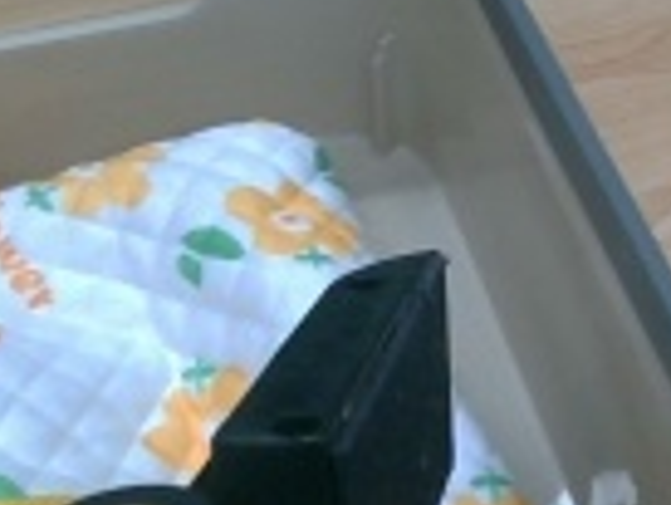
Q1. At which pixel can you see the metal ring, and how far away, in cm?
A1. No metal ring in view.

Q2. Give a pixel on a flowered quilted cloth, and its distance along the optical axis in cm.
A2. (61, 326), 24.4cm

